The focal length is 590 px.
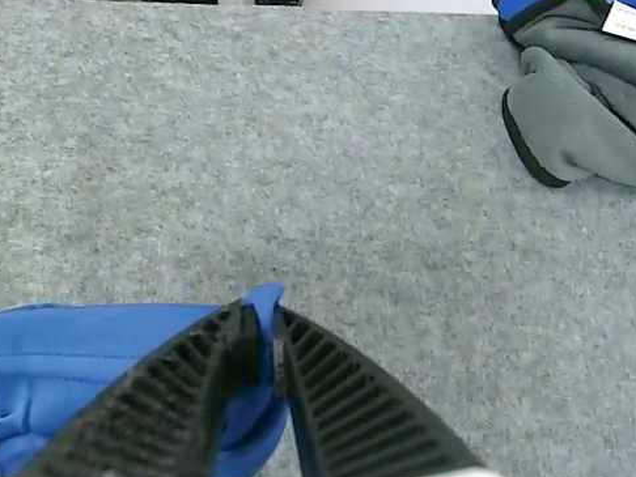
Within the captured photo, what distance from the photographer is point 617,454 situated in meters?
0.31

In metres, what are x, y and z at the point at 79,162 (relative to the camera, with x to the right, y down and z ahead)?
(-0.127, -0.040, 0.312)

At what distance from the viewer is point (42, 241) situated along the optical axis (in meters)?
0.29

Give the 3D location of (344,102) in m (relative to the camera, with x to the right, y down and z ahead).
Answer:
(0.016, -0.082, 0.357)

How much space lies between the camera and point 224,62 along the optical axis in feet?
1.15

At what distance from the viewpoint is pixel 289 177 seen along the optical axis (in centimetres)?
33.2

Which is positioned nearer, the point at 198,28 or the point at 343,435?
the point at 343,435

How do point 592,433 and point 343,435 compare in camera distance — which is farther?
point 592,433

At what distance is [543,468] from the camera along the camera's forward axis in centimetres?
30.4

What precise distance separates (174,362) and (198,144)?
23.6 cm

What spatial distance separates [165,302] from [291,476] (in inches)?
4.00

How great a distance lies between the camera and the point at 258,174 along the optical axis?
1.080ft

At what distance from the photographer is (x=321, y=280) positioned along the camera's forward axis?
12.41 inches

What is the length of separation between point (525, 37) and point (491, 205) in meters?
0.11

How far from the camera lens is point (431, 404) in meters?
0.30

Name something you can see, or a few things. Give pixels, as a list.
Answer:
- blue shirt (83, 352)

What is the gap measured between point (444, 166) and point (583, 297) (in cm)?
10.6
